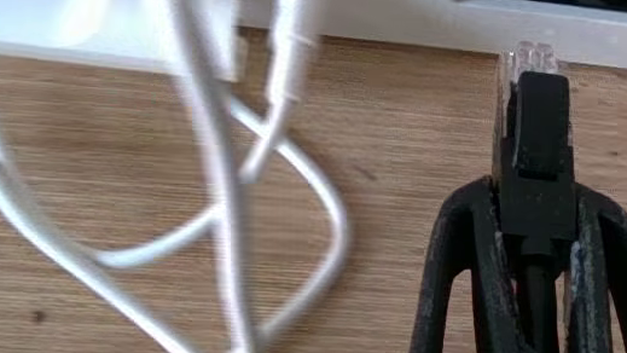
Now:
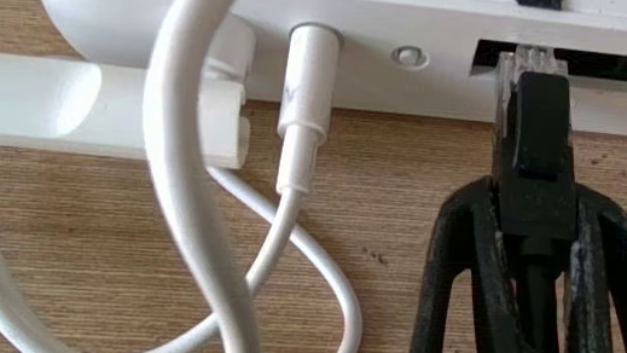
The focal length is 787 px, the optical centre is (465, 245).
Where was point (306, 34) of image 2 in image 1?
out of view
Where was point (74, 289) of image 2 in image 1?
[81, 198]
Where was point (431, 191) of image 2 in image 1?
[418, 114]
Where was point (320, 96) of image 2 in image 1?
[312, 13]
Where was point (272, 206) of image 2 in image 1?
[264, 117]
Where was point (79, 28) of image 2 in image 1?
out of view
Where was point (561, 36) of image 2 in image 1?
out of view
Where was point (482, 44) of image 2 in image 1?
out of view
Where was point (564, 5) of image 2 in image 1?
out of view
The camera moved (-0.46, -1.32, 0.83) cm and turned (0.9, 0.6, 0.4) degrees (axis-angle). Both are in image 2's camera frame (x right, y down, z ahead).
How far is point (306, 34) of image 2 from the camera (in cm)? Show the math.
Same point in image 1: out of view, so can't triangulate
Depth by eye ≈ 12.7 cm
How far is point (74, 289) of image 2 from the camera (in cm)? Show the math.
Same point in image 1: (81, 198)
Lens distortion: small
With the camera's turn undone = (81, 198) rotated by (-0.9, -0.6, -0.4) degrees = (71, 213)
Shift in y = 213 − 289 = -76 px
Pixels from centre = 213 − 245 = -32 px
Depth = (focal length × move down − pixels from centre × move ahead) ÷ shift = (787 × (-1.32) − (-32) × 0.83) ÷ (-76) = (-1038.84 − (-26.56)) ÷ (-76) = -1012.28 ÷ (-76) = 13.3 cm
